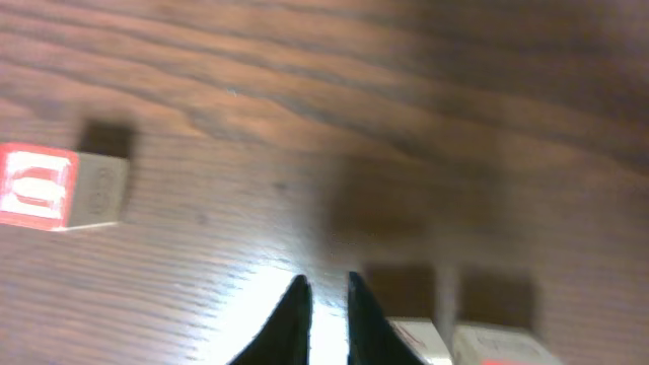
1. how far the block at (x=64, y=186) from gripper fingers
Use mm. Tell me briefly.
Estimated at 104 mm.
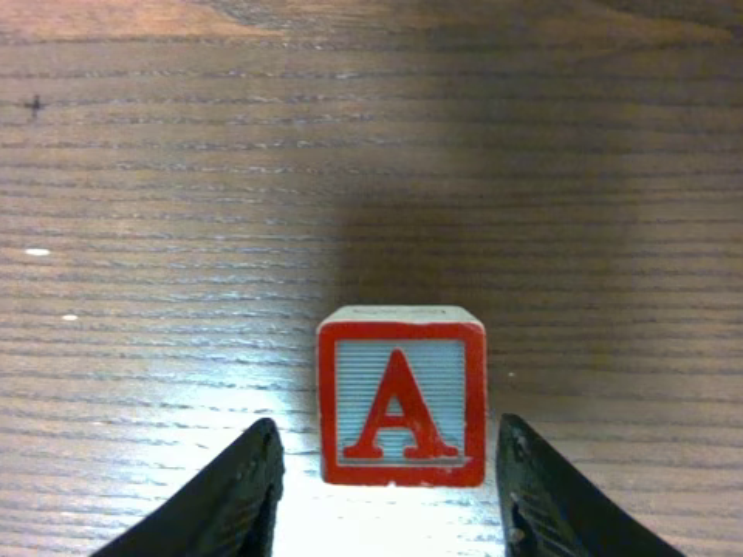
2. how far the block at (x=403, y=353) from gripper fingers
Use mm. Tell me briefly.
Estimated at 23 mm.
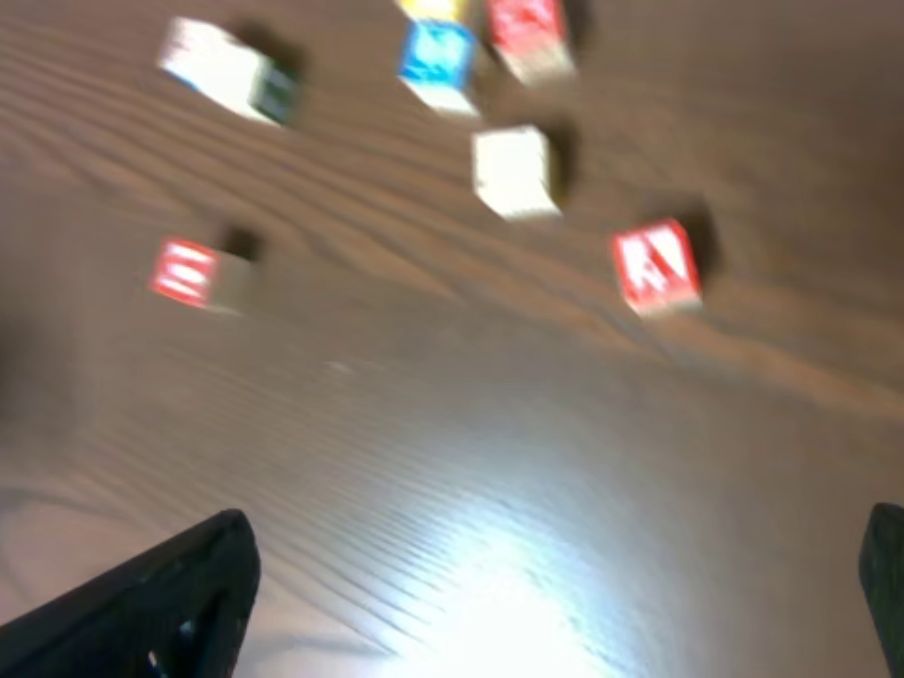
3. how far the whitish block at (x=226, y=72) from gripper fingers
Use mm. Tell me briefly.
Estimated at 333 mm.
